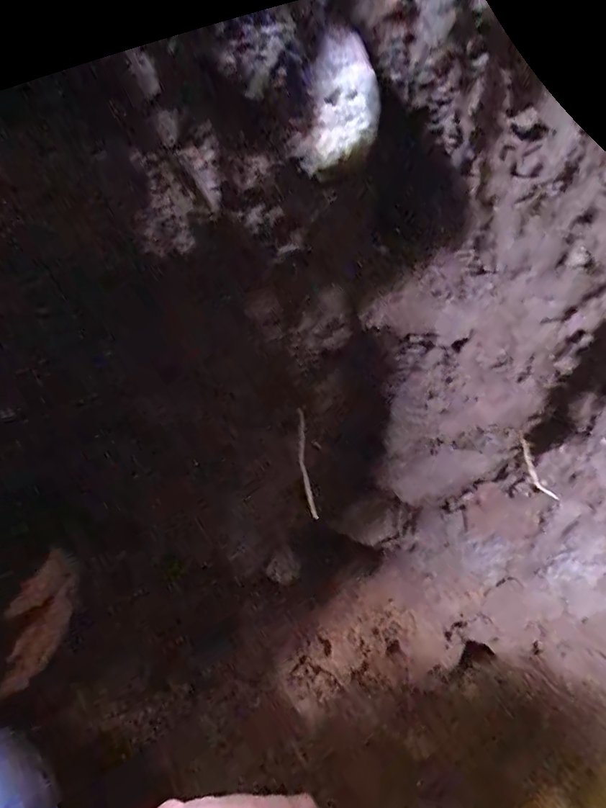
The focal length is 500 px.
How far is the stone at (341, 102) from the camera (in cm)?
20.9
